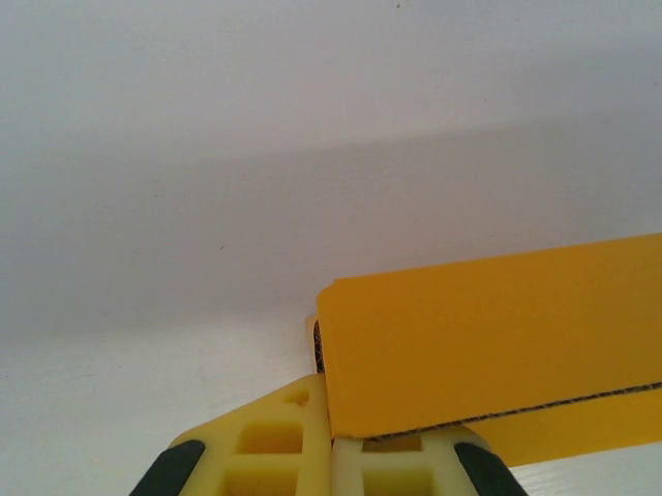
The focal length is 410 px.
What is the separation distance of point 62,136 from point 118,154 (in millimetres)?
28

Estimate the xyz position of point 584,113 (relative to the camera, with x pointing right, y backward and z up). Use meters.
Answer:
(0.136, -0.212, 0.071)

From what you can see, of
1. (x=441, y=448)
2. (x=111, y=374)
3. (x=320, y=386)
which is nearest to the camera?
(x=441, y=448)

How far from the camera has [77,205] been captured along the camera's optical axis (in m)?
0.190

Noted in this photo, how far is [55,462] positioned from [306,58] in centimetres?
22.2

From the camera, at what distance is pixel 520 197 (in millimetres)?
204

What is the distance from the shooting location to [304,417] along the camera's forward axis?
0.234ft

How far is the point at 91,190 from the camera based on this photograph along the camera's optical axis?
0.192 m

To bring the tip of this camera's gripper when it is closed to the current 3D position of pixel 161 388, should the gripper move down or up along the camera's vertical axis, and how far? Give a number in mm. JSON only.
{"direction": "down", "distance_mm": 29}

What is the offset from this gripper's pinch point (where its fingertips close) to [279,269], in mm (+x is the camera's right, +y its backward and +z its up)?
(-24, -99, 25)

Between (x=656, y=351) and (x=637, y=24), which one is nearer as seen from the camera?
(x=656, y=351)

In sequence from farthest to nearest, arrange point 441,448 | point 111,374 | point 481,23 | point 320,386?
1. point 481,23
2. point 111,374
3. point 320,386
4. point 441,448

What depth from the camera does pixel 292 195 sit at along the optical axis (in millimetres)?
197

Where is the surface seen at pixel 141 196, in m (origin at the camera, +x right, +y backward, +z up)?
(-0.089, -0.193, 0.024)

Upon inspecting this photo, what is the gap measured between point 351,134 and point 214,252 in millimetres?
88

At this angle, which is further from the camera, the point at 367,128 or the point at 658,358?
the point at 367,128

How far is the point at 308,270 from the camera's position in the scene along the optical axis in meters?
0.193

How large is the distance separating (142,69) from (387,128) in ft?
0.413

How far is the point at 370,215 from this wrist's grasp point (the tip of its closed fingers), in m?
0.118

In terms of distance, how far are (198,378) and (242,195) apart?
87mm

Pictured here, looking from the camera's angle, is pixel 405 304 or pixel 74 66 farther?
pixel 74 66

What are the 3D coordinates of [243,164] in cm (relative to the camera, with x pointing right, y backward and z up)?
(-4.1, -19.8, 4.1)

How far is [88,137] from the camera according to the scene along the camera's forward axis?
7.66 inches

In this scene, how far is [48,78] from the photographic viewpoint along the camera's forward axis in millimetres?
197

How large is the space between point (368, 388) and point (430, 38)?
0.201 meters

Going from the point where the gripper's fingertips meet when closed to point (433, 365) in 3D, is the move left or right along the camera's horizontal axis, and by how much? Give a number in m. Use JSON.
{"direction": "right", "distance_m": 0.017}

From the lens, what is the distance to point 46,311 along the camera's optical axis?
7.22 inches
